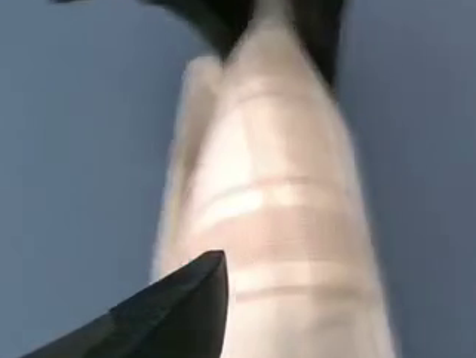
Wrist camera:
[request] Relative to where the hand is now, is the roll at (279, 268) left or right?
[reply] left
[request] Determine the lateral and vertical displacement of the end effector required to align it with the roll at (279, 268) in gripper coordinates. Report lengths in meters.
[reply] 0.021 meters left, then 0.025 meters down
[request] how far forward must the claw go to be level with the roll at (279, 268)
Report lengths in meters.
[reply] 0.053 meters
